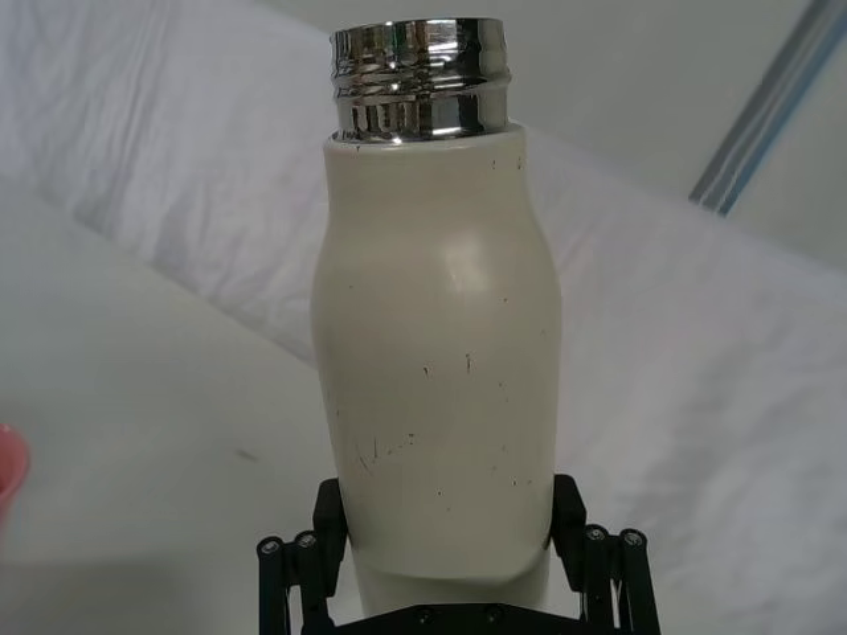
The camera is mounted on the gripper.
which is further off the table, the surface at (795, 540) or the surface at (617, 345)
the surface at (617, 345)
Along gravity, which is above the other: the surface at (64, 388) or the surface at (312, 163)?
the surface at (312, 163)
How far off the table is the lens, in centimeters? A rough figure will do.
around 27 centimetres
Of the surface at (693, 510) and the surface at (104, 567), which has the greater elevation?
the surface at (693, 510)
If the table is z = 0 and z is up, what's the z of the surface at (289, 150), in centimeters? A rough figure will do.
around 18 centimetres
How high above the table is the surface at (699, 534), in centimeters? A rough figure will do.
around 3 centimetres
